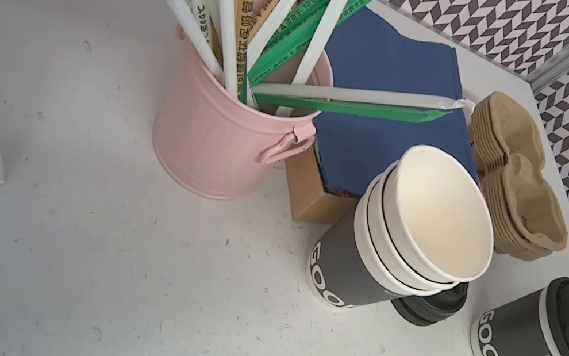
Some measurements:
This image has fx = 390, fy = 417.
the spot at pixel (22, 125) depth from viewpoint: 29.7 centimeters
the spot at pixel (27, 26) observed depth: 32.9 centimeters
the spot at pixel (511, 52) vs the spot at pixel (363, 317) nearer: the spot at pixel (363, 317)
